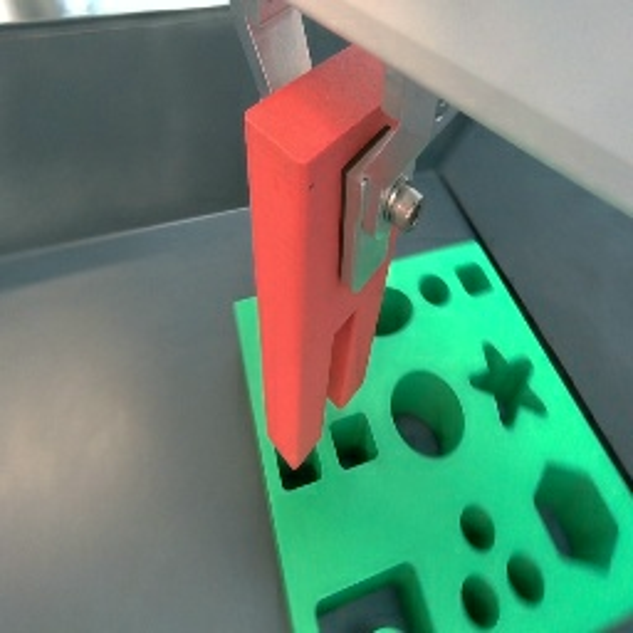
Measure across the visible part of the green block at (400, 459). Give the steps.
Actual size ≈ 23.3 cm
Endpoints: (265, 484), (589, 426)
Size in the image = √((589 − 265)² + (484 − 426)²) = 329 px
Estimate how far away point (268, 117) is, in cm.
10.9
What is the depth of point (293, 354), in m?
0.154
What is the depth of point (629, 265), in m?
0.328
